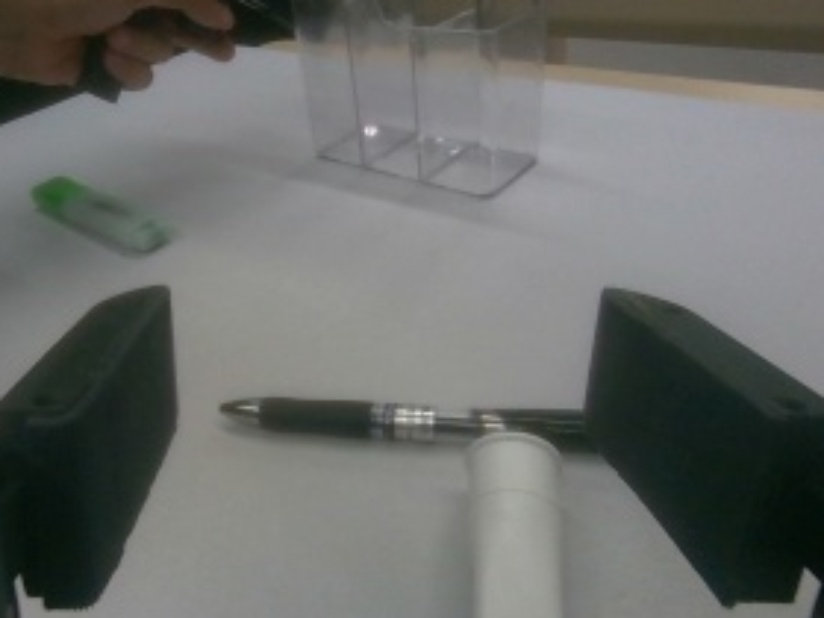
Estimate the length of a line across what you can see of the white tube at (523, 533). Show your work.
Real size ~ 2.1 cm
Opposite edges: (473, 535), (561, 533)
Size in the image = sqrt((561 - 473)**2 + (535 - 533)**2) = 88 px
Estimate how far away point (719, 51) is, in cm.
152.6
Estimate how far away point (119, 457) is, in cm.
7.5
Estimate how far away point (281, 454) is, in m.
0.21
